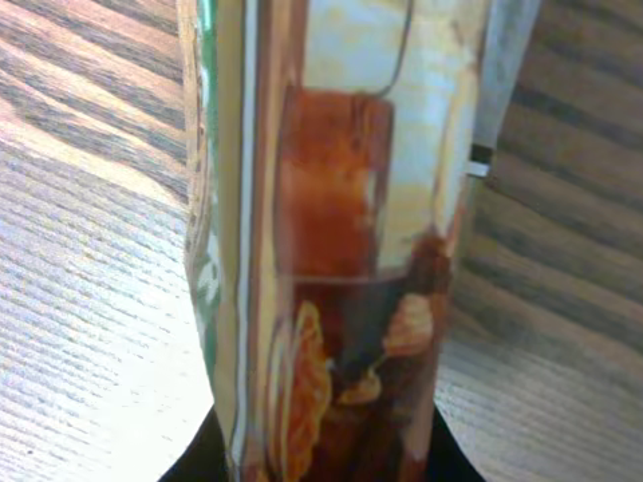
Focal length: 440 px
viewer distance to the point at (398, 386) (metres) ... 0.060
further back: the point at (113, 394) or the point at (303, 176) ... point at (113, 394)
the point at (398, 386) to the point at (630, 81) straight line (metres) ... 0.089
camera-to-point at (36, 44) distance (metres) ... 0.103
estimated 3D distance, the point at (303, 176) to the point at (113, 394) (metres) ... 0.104
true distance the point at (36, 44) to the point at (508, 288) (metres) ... 0.129
